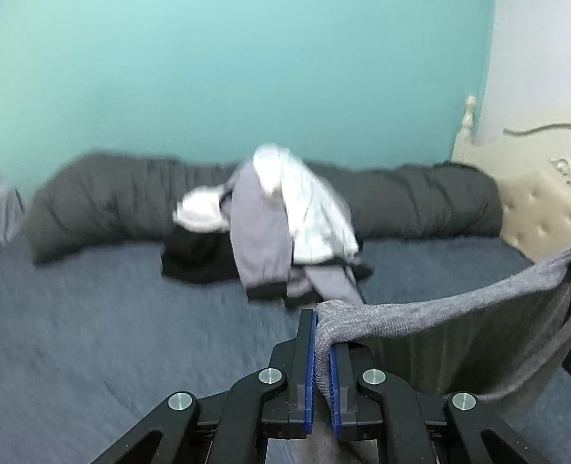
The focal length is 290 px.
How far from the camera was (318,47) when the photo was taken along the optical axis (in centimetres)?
95.2

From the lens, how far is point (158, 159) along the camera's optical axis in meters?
0.922

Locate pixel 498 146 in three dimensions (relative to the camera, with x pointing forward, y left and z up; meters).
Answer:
(0.972, -0.899, 0.378)

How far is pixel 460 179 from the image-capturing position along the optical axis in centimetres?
97.4

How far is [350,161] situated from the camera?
118.7 cm

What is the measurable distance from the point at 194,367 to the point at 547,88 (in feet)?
4.813

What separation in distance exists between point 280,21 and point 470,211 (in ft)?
3.301

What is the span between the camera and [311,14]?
2.899 ft

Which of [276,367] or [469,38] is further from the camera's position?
[469,38]

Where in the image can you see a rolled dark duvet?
[119,197]

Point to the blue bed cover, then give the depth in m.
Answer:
(81, 344), 0.465 m

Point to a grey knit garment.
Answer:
(452, 315)

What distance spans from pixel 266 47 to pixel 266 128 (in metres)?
0.322

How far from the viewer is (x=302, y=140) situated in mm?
1118

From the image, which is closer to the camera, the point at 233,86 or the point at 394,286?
the point at 394,286

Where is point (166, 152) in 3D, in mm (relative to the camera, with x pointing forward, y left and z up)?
(1043, 466, 306)

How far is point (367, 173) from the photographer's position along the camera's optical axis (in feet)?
3.559

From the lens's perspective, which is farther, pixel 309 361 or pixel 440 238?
pixel 440 238

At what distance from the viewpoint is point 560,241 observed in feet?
2.243

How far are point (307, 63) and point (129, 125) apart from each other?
2.360 feet
